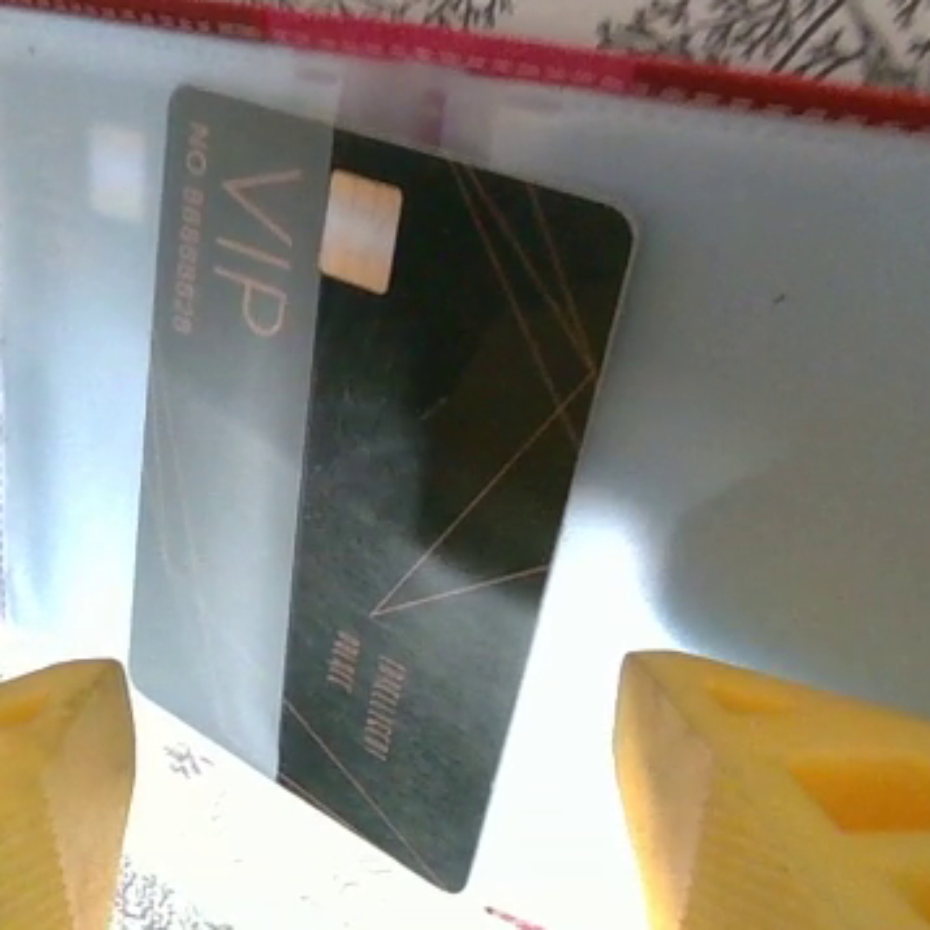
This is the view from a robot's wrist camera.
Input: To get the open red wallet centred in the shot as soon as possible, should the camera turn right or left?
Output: right
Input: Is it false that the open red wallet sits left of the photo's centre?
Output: yes
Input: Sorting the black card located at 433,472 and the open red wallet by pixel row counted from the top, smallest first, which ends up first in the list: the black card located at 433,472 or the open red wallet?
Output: the open red wallet
